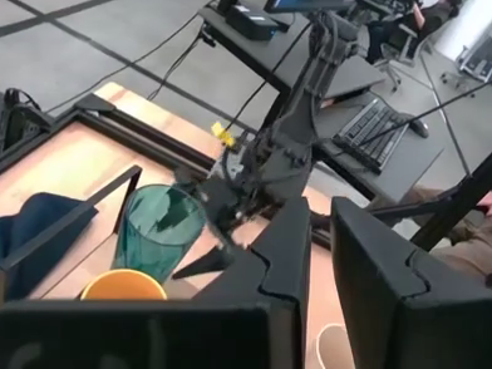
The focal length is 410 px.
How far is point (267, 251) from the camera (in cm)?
7.3
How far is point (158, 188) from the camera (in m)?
0.483
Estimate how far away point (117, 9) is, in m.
3.301
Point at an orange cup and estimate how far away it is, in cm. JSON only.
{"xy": [123, 283], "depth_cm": 43.0}
